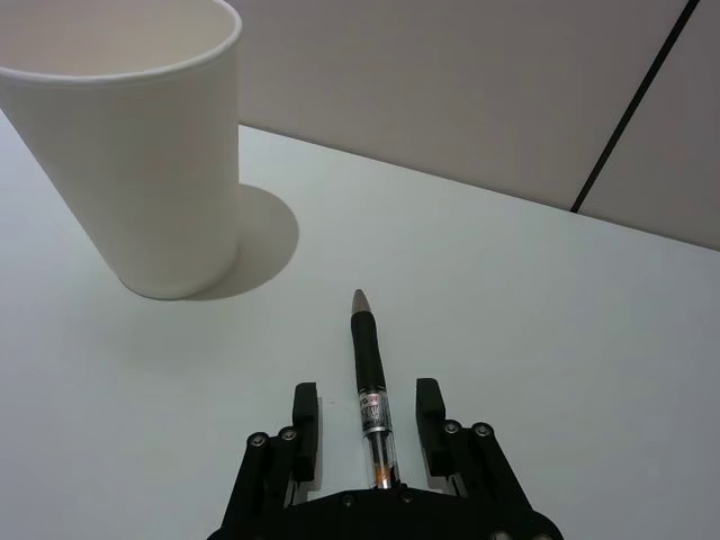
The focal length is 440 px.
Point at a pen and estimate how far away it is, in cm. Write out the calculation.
Location: (368, 366)
Edges: (357, 391), (385, 387)
Apparent span = sqrt((385 - 357)**2 + (391 - 387)**2) = 28 px
Actual span ~ 1.2 cm
Depth = focal length * actual span / apparent span = 440 * 1.2 / 28 = 18.9 cm
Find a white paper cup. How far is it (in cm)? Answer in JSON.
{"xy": [118, 89], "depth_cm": 12.8}
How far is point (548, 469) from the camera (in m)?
0.184
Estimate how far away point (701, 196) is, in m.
0.255
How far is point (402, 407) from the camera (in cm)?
19.7
